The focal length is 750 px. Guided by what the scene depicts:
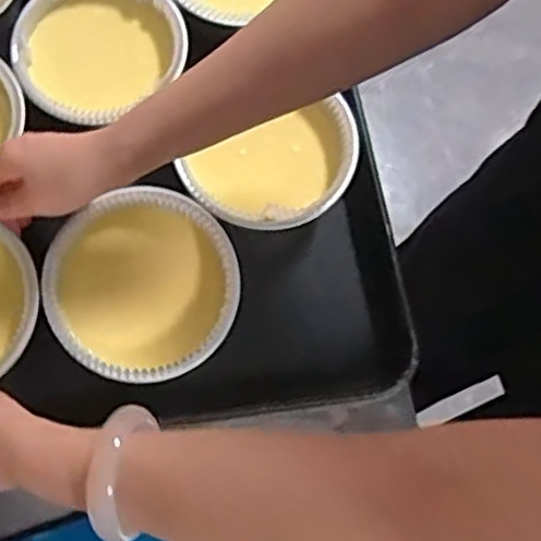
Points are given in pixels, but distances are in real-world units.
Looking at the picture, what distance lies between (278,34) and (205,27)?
167 mm

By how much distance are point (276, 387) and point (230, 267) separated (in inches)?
3.73

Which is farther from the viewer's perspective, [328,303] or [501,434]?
[328,303]

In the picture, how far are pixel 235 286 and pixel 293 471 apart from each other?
0.763ft

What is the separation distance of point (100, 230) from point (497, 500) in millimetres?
348

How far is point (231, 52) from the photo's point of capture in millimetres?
439

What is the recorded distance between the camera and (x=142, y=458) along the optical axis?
14.56 inches

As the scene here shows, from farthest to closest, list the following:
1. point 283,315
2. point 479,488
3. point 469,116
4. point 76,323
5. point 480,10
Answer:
1. point 469,116
2. point 283,315
3. point 76,323
4. point 480,10
5. point 479,488

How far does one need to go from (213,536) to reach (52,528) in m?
0.20

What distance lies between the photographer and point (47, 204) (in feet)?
1.52

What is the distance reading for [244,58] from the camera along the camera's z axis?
1.424 ft

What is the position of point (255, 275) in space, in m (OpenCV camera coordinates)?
(-0.012, 0.003, 0.568)

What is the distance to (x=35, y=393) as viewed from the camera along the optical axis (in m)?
0.53

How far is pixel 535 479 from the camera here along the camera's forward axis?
27.4 centimetres

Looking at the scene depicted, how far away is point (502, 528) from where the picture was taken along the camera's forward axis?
0.27 metres

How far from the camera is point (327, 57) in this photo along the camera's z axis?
17.00 inches

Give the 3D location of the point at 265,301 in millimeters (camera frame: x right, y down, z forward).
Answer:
(-5, 22, 572)

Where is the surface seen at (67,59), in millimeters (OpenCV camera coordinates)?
(-173, -180, 610)

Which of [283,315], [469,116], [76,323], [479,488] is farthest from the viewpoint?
[469,116]

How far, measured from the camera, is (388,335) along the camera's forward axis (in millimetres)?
587

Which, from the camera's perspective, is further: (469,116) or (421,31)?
(469,116)

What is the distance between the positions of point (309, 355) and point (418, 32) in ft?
0.83

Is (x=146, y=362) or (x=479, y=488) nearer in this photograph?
(x=479, y=488)
